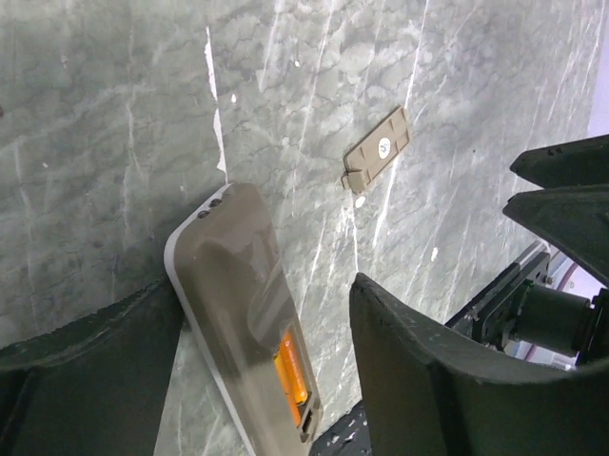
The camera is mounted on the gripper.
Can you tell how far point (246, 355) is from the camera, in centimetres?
Close to 14.2 centimetres.
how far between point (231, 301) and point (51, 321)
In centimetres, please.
approx 5.5 centimetres
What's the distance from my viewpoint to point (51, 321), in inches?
4.7 inches from the camera.
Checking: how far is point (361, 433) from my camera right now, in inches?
Estimated at 10.8 inches.
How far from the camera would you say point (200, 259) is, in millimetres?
Point (200, 259) sits about 122 millimetres away.
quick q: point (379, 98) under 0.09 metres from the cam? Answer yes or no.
No.
